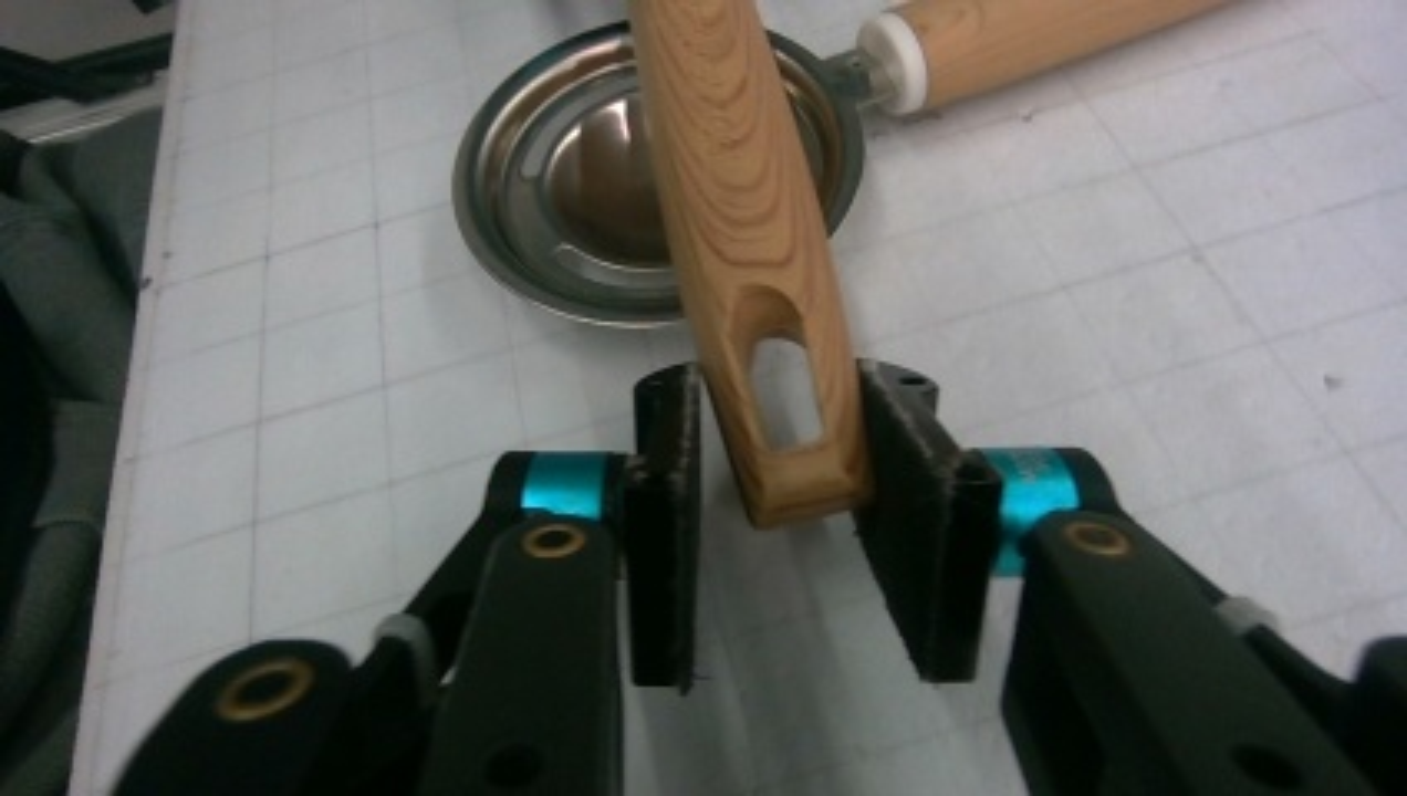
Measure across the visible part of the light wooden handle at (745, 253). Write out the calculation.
Actual size ≈ 2.0 cm
Endpoints: (677, 269), (826, 235)
Apparent size = √((826 − 677)² + (269 − 235)²) = 153 px
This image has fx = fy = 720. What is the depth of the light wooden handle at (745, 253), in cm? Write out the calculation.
Depth = focal length × actual size ÷ apparent size = 720 × 2.0 ÷ 153 = 9.4 cm
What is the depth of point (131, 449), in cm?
13.1
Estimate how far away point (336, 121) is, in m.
0.164
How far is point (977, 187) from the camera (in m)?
0.134
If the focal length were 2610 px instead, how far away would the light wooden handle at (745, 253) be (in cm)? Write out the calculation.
Depth = focal length × actual size ÷ apparent size = 2610 × 2.0 ÷ 153 = 34.1 cm
